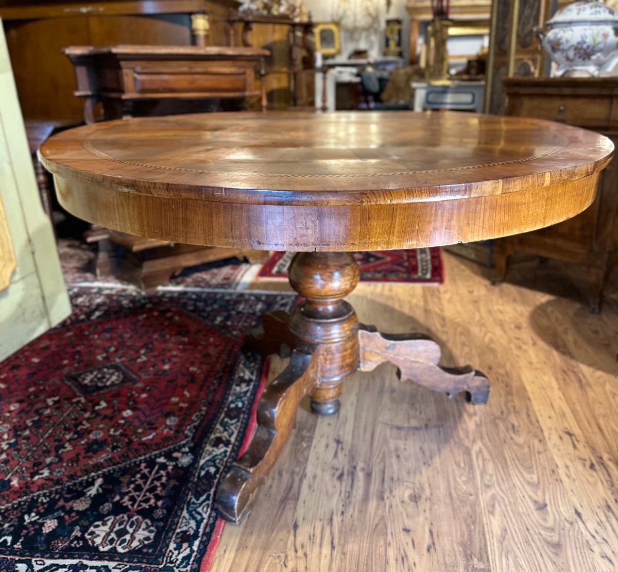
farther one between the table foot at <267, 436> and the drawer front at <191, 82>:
drawer front
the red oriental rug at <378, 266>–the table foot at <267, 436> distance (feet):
5
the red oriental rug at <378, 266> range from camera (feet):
10
